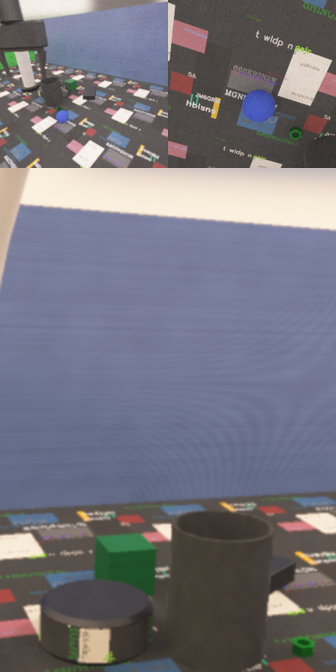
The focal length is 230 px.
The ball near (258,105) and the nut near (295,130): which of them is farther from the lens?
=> nut
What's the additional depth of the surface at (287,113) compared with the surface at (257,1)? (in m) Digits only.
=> 0.059
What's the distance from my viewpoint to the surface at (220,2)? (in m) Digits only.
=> 0.258
